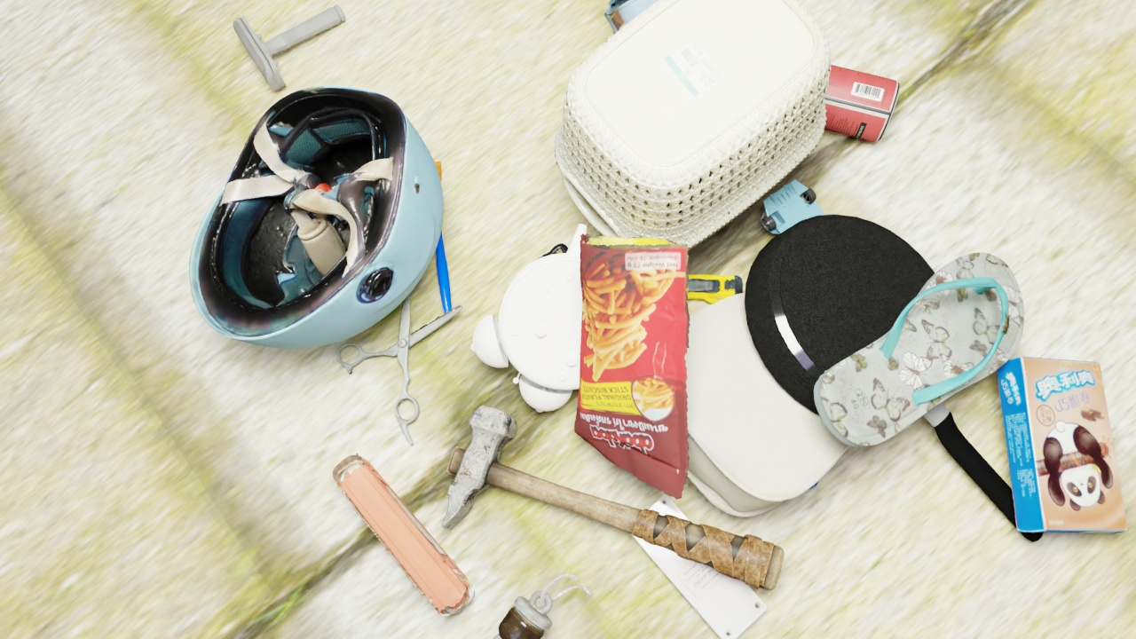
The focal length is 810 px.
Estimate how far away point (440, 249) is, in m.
0.85
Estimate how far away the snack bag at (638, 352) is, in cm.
69.5
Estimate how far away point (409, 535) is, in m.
0.74
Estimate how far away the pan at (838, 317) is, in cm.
73.4
